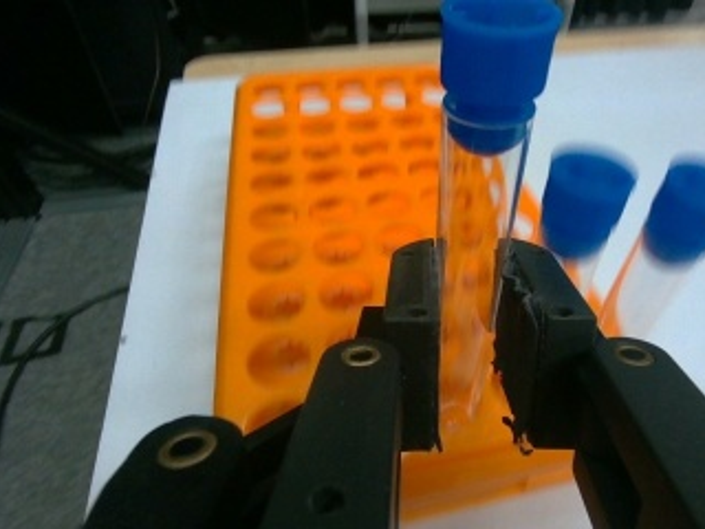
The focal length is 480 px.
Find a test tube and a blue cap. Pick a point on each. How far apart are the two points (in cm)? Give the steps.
Test tube: at (703, 195), depth ≈ 9.3 cm
Blue cap: at (589, 184), depth ≈ 9.0 cm
Offset across the image ≈ 2.4 cm
Depth offset = 9.3 - 9.0 = 0.3 cm
Total distance = √(offset across the image² + depth offset²) = √(2.4² + 0.3²) = 2.4 cm
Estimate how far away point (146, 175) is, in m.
1.253
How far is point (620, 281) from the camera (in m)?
0.121
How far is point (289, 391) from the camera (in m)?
0.136
